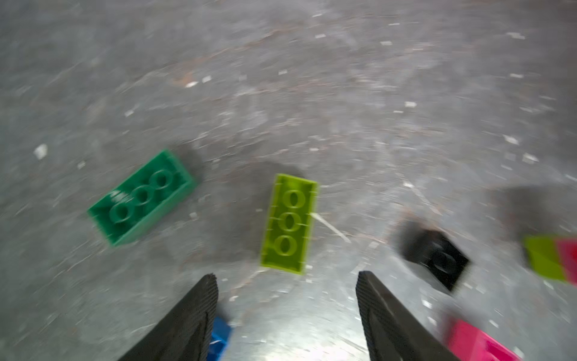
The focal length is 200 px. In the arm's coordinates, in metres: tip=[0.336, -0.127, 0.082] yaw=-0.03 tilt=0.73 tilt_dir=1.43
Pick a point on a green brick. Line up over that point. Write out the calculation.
Green brick: pixel (137, 203)
Where the gripper would land: (281, 267)
Offset right in the picture ~ -0.103 m
Offset up in the picture ~ 0.041 m
Picture right, in the arm's axes = (cos(yaw), sin(yaw)) = (cos(-0.03), sin(-0.03)) = (1.000, -0.030)
Picture up, in the arm's axes = (-sin(yaw), cos(yaw)) = (0.030, 1.000)
Move = offset right * picture right + offset up * picture up = -0.103 * (1.000, -0.030) + 0.041 * (0.030, 1.000) = (-0.102, 0.044) m
Goal = tip + move = (0.336, -0.127) + (-0.102, 0.044) = (0.234, -0.083) m
Length of the move = sqrt((-0.102)**2 + 0.044**2) = 0.111 m
Lined up before the move (within 0.02 m)? 0.111 >= 0.02, so no
